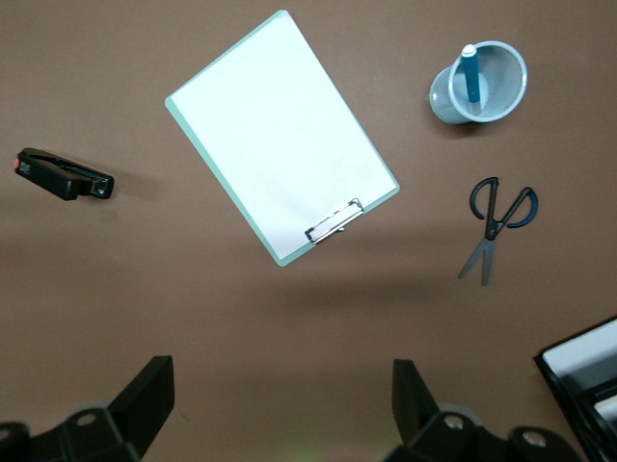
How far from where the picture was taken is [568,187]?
535 millimetres

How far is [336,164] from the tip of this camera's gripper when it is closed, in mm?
423

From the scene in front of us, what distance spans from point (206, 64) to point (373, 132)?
0.863 ft

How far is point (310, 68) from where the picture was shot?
531 millimetres

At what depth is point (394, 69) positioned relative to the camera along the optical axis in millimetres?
524

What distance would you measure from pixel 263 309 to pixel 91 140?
378 mm

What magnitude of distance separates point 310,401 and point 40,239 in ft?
1.72

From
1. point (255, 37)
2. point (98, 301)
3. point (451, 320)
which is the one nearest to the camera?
point (255, 37)

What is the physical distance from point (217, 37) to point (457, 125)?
368 mm

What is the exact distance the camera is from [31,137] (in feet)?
1.90

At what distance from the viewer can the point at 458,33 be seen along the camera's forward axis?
51.0cm

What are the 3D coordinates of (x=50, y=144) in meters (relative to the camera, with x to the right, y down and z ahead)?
(-0.408, -0.138, 0.579)

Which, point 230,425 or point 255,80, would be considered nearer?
point 255,80

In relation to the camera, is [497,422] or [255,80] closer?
[255,80]

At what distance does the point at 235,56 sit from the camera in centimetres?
53.6

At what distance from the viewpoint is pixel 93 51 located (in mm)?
550

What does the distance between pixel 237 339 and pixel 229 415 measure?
14.5 cm

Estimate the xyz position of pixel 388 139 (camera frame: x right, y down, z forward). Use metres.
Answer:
(0.112, -0.136, 0.542)

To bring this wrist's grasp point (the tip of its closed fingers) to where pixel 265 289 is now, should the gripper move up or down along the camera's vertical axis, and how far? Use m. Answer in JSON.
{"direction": "down", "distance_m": 0.031}

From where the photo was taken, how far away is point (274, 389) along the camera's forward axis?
628 mm

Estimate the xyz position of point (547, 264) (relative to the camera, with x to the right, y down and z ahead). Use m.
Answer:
(0.356, 0.048, 0.557)

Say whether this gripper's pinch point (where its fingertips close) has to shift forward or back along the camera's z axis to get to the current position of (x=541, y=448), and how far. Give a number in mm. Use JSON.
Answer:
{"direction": "back", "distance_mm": 72}

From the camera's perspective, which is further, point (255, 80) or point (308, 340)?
point (308, 340)

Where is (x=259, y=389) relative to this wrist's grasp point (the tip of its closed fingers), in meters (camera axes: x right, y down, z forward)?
(-0.076, 0.206, 0.466)

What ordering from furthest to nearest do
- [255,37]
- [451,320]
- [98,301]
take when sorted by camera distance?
[98,301] > [451,320] > [255,37]

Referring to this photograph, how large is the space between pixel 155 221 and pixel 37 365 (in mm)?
352

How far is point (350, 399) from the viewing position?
62.1cm
